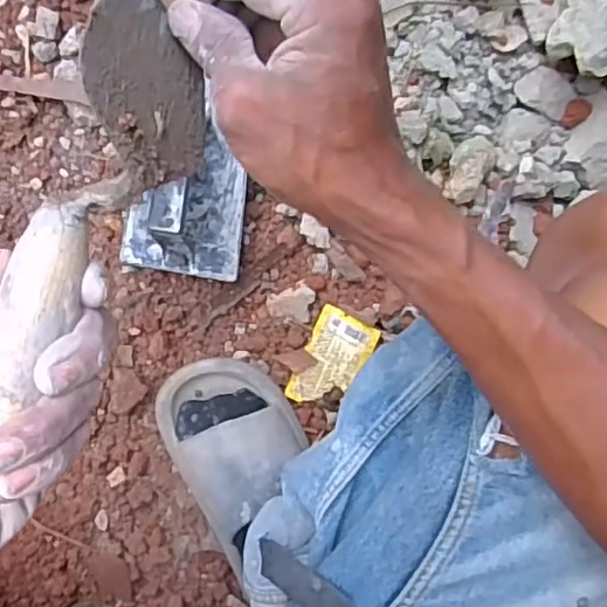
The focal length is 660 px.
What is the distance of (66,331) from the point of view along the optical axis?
283mm

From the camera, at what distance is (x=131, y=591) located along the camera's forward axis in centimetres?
62.5

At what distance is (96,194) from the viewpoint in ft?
0.932

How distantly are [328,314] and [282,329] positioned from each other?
0.162 ft

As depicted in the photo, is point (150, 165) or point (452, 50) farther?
point (452, 50)

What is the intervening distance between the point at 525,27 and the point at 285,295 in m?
0.348

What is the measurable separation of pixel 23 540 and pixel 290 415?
27.2 centimetres

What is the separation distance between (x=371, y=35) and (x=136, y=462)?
19.45 inches

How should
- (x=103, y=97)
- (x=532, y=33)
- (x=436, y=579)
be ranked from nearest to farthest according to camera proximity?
(x=103, y=97)
(x=436, y=579)
(x=532, y=33)

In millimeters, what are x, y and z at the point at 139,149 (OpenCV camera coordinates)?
(-70, -66, 275)

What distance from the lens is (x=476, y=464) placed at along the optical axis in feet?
1.281

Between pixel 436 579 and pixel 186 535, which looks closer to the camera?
pixel 436 579

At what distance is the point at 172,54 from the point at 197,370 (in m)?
0.365

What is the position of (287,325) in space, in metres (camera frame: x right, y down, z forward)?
(-0.016, 0.021, 0.655)

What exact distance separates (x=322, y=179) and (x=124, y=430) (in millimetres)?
440

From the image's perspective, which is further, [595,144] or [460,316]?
[595,144]

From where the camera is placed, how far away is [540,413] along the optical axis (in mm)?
311

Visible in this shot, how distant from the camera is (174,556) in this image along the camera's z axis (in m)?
0.637

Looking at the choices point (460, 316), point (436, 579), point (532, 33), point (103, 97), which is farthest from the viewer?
point (532, 33)

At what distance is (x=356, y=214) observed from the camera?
0.289 meters

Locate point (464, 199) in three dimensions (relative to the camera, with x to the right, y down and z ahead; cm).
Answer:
(15.0, -9.8, 60.9)

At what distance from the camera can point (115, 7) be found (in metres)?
0.268

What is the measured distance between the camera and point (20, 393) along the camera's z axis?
0.894ft
